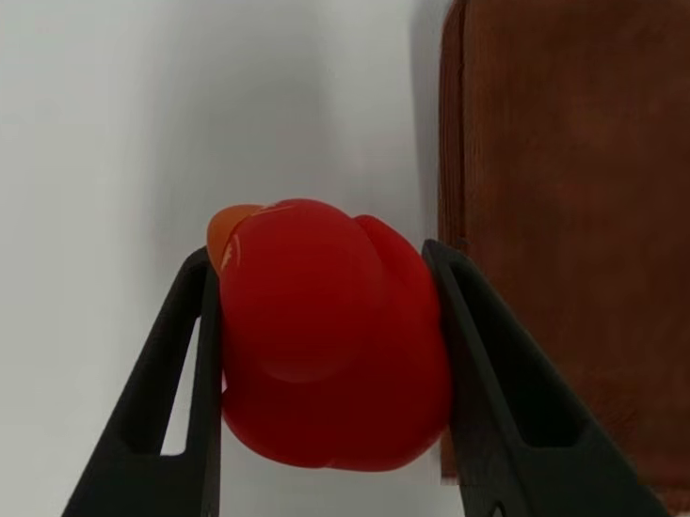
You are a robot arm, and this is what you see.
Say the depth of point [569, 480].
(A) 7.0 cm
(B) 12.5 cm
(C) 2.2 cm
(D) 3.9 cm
(A)
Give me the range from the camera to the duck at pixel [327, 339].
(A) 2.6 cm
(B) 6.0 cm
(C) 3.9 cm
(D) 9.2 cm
(D)
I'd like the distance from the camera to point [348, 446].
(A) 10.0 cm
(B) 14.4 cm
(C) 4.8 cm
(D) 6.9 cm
(A)
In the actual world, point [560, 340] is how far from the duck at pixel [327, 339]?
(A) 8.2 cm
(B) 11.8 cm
(B)
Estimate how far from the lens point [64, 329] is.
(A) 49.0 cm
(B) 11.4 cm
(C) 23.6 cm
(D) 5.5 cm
(C)
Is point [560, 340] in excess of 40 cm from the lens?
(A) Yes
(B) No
(B)
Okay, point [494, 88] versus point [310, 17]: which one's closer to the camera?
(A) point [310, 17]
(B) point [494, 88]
(B)
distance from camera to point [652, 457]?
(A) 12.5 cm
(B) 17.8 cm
(B)
